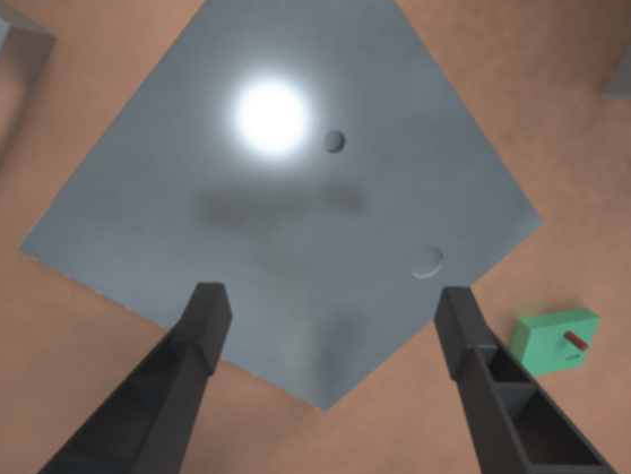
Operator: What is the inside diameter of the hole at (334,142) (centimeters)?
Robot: 1
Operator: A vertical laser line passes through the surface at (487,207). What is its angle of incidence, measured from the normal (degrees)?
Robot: 0
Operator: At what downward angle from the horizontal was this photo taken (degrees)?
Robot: 65
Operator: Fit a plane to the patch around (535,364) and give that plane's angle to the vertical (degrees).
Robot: 90
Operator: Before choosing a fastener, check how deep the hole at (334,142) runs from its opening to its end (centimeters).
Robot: 1
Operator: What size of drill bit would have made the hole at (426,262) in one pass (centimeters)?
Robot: 2
